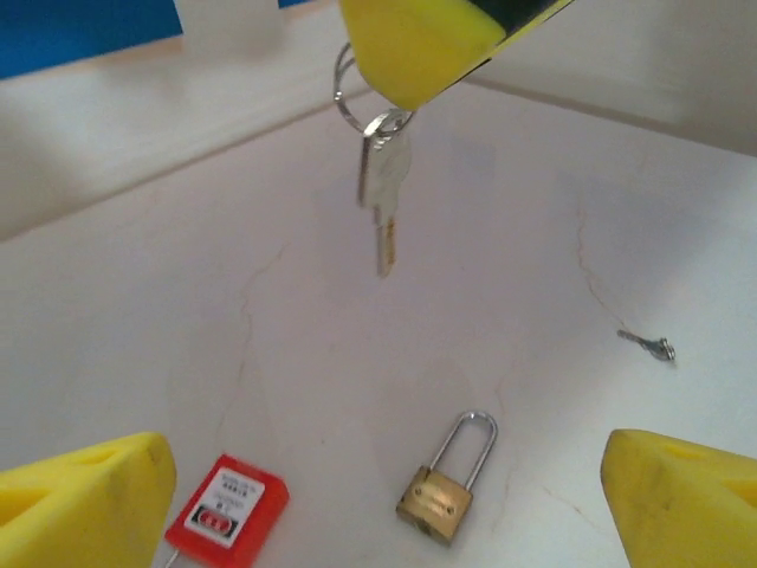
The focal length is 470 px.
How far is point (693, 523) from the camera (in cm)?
6.8
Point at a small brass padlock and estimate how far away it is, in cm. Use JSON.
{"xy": [434, 503], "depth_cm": 22.2}
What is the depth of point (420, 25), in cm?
7.1
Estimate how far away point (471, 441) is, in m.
0.257
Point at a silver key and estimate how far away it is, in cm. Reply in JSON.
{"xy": [385, 160], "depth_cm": 11.3}
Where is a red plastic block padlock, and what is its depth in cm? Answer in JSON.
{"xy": [221, 529], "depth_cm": 21.1}
